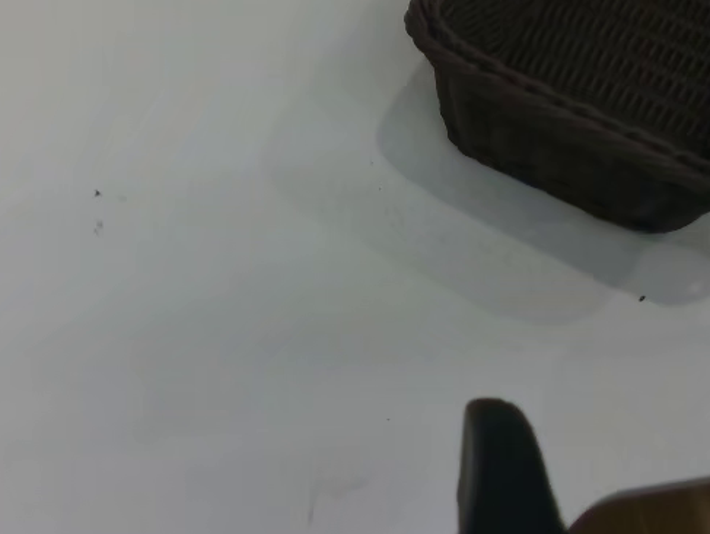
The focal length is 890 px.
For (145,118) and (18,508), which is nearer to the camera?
(18,508)

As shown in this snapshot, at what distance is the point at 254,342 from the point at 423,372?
3.42 inches

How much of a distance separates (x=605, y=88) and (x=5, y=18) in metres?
0.360

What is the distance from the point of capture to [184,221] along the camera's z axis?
1.586 feet

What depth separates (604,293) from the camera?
0.464 m

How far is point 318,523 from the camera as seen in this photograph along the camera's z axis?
1.361ft

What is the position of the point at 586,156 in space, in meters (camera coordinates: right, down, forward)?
(0.109, -0.052, 0.427)

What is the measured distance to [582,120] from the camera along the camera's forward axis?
39.8 cm

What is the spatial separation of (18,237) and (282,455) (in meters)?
0.189

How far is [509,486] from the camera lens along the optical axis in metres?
0.102

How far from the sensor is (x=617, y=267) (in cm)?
47.0

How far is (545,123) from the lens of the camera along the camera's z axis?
16.00 inches

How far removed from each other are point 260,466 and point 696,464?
0.668 feet

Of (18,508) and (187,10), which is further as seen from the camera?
(187,10)

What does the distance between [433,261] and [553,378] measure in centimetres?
8.5

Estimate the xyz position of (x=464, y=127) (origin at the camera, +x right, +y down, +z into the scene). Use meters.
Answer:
(0.057, -0.073, 0.466)

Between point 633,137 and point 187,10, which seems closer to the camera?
point 633,137

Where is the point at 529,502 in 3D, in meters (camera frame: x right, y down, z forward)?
(0.019, 0.026, 0.099)

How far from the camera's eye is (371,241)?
478mm

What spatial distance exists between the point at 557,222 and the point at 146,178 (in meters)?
0.226

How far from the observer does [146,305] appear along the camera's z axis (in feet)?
1.516
